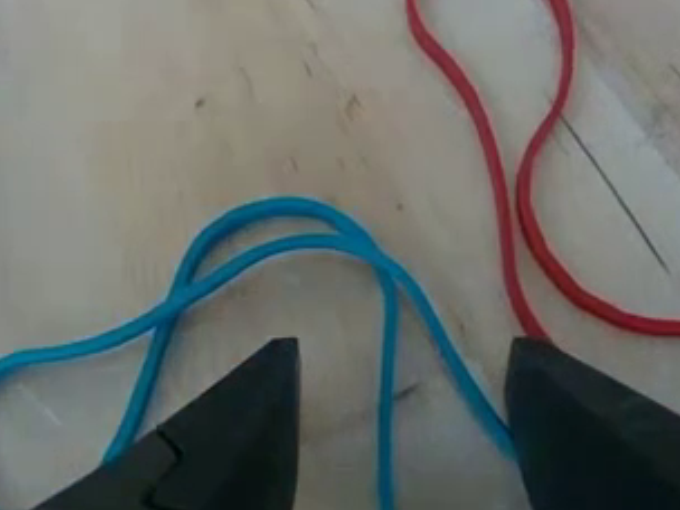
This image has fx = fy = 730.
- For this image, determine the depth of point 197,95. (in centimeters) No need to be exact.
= 13
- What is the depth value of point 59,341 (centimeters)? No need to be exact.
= 12
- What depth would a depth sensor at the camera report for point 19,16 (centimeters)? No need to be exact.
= 14
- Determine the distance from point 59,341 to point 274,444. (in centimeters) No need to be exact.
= 5
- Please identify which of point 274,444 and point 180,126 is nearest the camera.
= point 274,444
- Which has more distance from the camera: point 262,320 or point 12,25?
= point 12,25
